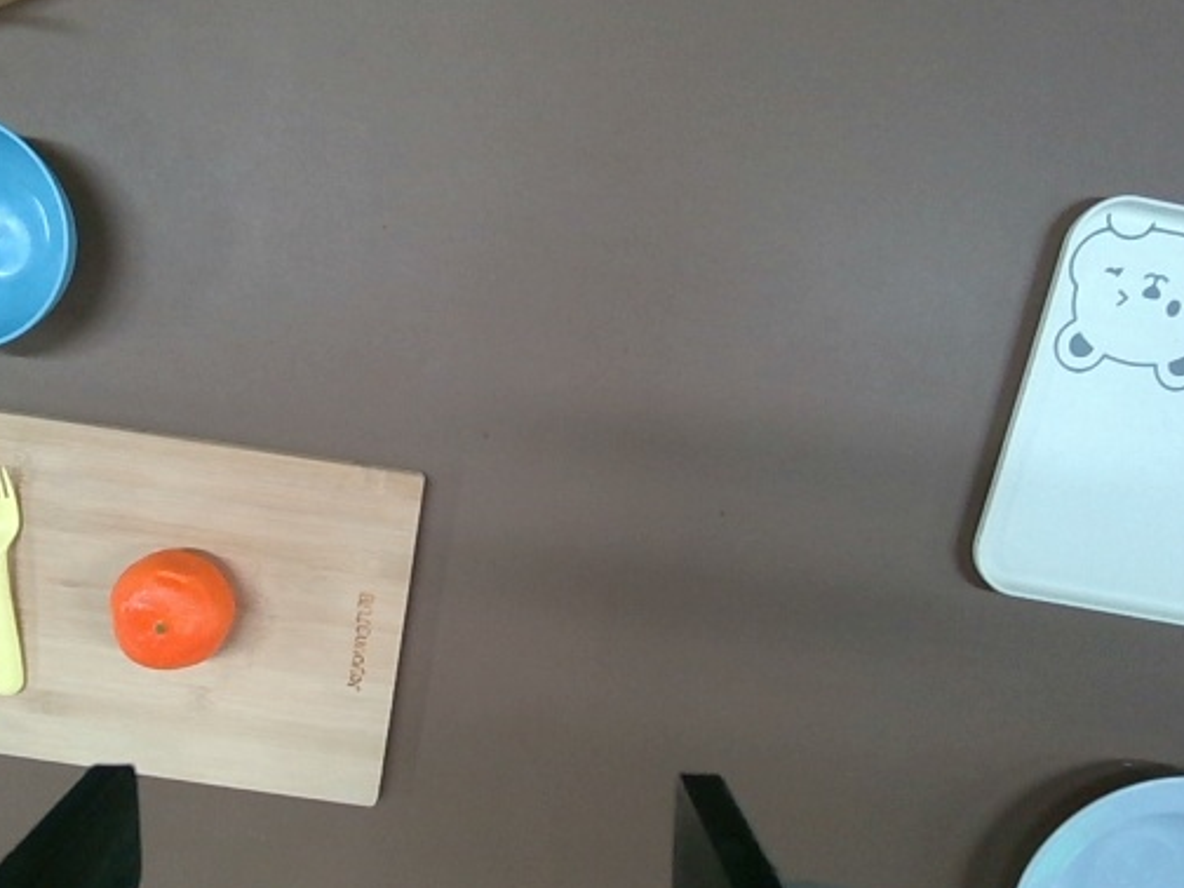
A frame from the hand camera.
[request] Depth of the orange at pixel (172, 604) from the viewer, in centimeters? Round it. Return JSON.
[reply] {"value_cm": 55}
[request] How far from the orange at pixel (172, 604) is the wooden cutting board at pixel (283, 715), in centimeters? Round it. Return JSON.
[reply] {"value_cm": 13}
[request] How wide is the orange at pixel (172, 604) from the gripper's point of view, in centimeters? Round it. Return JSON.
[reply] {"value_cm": 7}
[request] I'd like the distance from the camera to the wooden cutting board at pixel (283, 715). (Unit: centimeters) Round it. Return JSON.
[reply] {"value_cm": 62}
